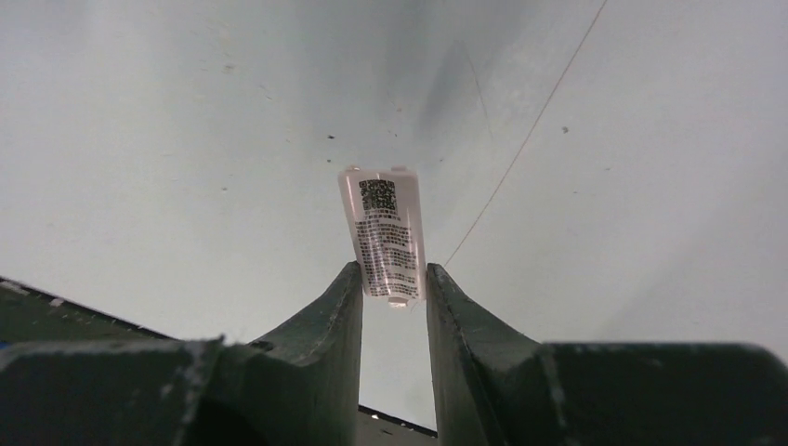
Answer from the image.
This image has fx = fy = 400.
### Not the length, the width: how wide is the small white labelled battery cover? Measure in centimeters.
2.3 cm

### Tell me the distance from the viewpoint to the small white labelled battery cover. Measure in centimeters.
12.8 cm

